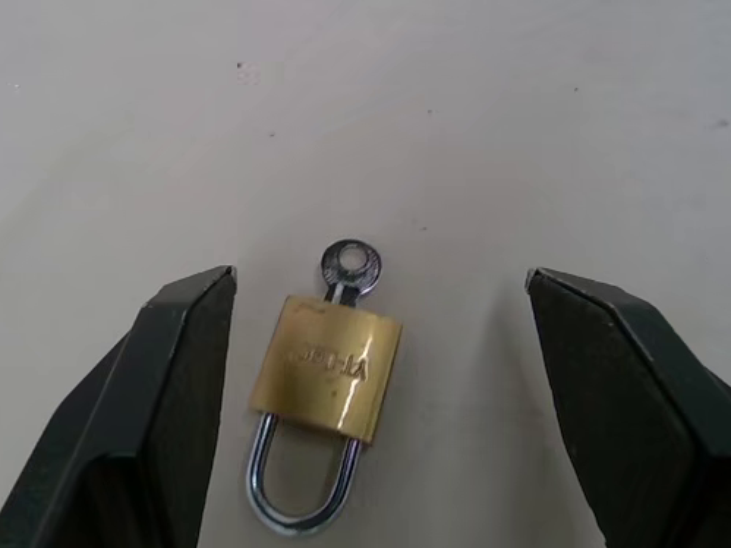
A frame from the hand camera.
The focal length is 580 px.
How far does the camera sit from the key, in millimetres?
Around 116 mm.
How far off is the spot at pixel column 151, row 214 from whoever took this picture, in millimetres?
That's 123 mm.
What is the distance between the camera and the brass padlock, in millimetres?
About 99 mm from the camera.
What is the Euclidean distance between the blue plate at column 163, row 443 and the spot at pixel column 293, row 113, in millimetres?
This image doesn't seem to have a blue plate in it.
